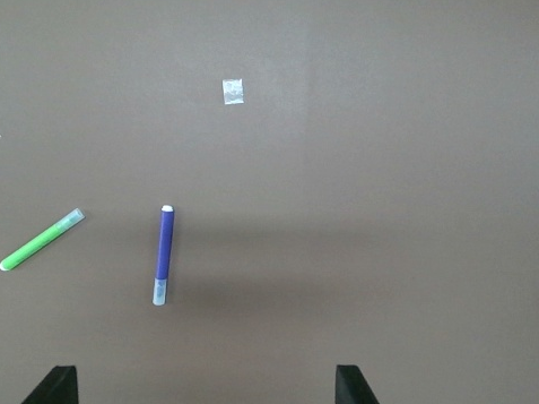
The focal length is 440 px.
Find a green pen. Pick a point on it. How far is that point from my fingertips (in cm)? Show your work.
Where the fingertips would meet: at (207, 375), depth ≈ 16.4 cm
Green pen: at (75, 216), depth ≈ 57.0 cm
Forward = object depth - fingertip depth = 57.0 - 16.4 = 40.6 cm
Right of the fingertips ≈ -19.8 cm
Down from the fingertips ≈ -5.3 cm
Distance = √(forward² + right² + down²) = √(40.6² + (-19.8)² + (-5.3)²) = 45.5 cm
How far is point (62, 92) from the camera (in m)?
0.548
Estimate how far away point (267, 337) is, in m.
0.589
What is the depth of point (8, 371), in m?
0.609
